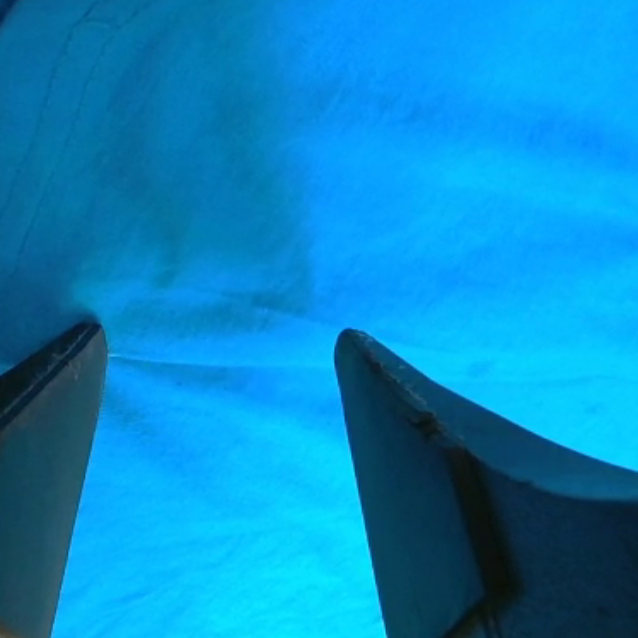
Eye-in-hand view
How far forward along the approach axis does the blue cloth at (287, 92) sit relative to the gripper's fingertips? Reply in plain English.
To be level with the blue cloth at (287, 92), the gripper must still advance 3.7 cm.
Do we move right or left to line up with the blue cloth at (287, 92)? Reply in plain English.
To line up with the blue cloth at (287, 92), the gripper must shift right.
